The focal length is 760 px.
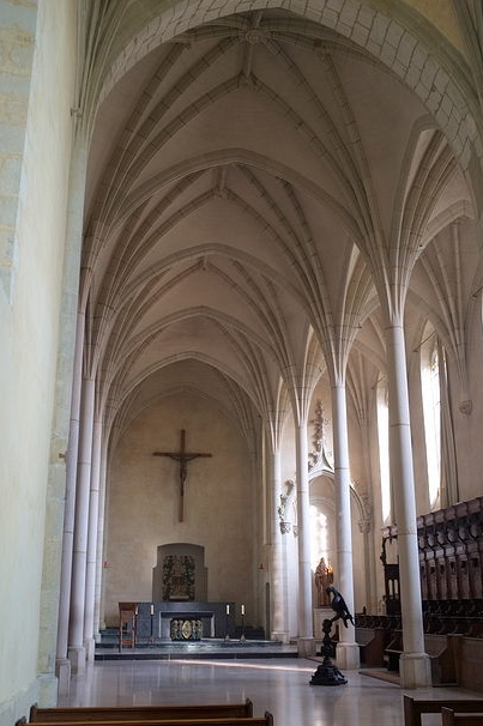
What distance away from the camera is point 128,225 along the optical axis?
676 inches

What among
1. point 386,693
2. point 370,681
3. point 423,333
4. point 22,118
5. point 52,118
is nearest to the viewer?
point 22,118

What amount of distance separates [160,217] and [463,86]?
952 centimetres

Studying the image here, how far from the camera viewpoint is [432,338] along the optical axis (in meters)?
22.2

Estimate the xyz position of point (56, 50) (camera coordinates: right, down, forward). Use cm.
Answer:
(-157, -266, 650)

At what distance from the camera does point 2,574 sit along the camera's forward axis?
463 centimetres

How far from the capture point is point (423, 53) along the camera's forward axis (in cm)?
970

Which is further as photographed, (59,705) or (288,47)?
(288,47)

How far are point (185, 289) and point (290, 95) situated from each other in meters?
9.17

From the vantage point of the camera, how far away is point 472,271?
62.0ft

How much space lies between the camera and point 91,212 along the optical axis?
564 inches

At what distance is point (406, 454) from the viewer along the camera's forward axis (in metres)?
13.7

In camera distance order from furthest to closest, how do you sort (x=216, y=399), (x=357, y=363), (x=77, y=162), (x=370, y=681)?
(x=216, y=399), (x=357, y=363), (x=370, y=681), (x=77, y=162)

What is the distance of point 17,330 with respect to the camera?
489cm

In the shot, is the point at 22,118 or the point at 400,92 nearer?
the point at 22,118

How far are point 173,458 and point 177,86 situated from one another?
778 inches

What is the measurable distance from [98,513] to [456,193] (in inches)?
663

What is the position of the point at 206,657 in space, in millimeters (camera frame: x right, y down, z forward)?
(-957, 8106, 21046)

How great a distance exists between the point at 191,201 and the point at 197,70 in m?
4.57

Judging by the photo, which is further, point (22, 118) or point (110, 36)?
point (110, 36)

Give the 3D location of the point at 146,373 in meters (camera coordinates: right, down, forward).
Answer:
(-3.41, 0.37, 27.49)

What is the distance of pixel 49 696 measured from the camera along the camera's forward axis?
6794 mm

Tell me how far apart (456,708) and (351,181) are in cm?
1056
